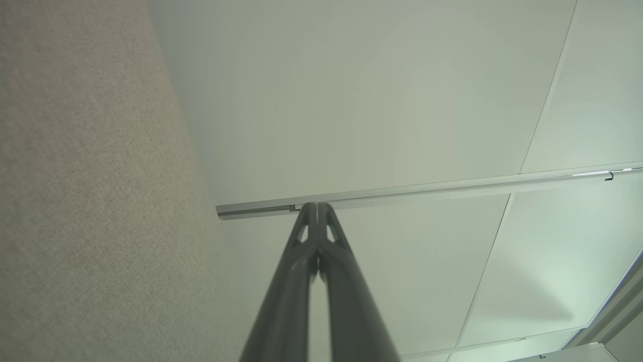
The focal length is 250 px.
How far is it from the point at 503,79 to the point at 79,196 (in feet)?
2.94

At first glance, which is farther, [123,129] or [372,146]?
[372,146]

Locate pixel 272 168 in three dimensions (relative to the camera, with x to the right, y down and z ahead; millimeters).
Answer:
(-147, -70, 730)

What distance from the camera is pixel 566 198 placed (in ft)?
2.88

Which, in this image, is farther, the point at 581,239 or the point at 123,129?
the point at 581,239

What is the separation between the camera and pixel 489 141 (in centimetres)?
74.9

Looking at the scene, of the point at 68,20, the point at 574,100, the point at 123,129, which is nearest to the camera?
the point at 68,20

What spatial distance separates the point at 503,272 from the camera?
3.502 feet

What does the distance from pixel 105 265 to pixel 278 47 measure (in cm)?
57.1

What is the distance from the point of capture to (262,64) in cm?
59.5

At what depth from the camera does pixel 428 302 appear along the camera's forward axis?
1.13 meters

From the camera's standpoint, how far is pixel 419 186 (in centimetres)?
80.3

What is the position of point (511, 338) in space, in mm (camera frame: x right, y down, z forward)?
(1121, 870, 1388)

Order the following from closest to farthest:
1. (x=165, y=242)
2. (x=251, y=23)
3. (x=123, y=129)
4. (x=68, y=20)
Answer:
(x=68, y=20) → (x=123, y=129) → (x=165, y=242) → (x=251, y=23)

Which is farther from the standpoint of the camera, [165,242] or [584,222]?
[584,222]

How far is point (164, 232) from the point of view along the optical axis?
0.870 ft

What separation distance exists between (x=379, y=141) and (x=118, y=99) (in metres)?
0.62

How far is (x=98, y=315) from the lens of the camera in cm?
17.0

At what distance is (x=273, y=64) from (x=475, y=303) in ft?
4.45

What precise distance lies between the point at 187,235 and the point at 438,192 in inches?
29.97

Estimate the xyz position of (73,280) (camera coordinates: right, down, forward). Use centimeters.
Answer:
(-16.5, 5.9, 15.5)

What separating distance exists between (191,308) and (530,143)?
0.99 meters

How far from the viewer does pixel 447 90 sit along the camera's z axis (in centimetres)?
66.6
